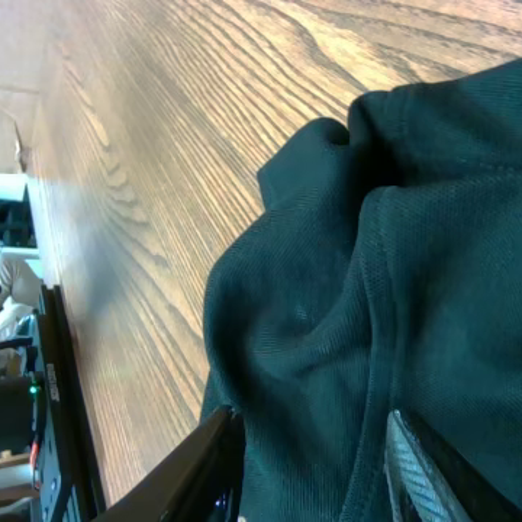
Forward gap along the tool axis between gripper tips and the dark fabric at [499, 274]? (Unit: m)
0.03 m
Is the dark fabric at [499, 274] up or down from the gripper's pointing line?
Up
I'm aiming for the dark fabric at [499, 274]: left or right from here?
Right
